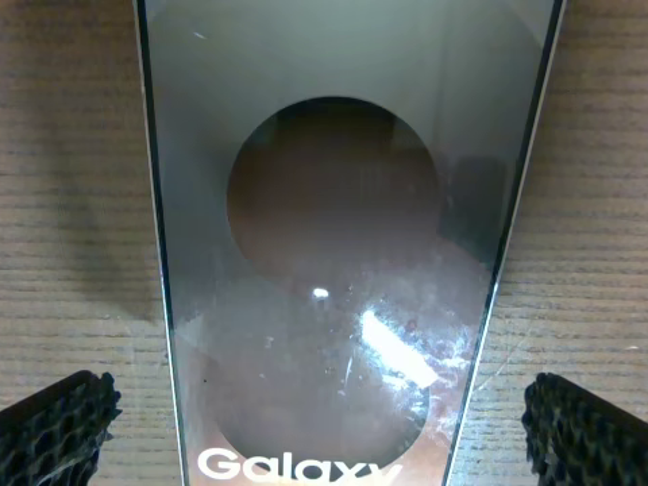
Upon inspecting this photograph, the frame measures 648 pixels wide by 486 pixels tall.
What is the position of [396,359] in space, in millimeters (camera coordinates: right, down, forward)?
(18, 30, 111)

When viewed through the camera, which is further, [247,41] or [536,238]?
[536,238]

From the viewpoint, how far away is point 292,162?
93 mm

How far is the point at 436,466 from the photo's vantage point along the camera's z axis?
12.5 centimetres

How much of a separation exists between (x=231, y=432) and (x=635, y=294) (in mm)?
114

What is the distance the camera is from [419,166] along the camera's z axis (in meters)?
0.09

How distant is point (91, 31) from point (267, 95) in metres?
0.04

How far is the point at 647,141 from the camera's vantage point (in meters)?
0.10

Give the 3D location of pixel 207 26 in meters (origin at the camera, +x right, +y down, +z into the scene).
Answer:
(-0.022, -0.041, 0.082)

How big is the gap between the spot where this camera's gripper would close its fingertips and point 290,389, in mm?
21

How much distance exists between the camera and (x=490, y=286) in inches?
4.12

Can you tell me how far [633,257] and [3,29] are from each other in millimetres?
154

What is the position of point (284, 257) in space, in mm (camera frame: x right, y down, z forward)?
(-9, 3, 100)

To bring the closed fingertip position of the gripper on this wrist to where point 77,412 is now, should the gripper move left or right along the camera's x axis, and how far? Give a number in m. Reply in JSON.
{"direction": "left", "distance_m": 0.048}

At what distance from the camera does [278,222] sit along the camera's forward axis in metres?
0.10

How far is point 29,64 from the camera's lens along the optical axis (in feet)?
0.30

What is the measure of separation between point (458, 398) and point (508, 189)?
5.7 centimetres

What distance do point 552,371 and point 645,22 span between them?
89 mm

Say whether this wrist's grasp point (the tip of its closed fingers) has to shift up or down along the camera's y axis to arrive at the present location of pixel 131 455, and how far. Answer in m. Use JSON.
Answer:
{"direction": "down", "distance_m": 0.032}

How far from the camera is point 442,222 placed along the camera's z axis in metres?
0.10

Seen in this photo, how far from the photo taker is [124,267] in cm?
11.0

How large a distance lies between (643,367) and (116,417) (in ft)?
0.50

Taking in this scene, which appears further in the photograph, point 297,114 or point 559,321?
point 559,321

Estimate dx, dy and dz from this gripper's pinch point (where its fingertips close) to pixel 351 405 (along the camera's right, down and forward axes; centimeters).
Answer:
(0.9, 0.9, 2.1)

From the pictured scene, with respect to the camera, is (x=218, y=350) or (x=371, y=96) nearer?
(x=371, y=96)
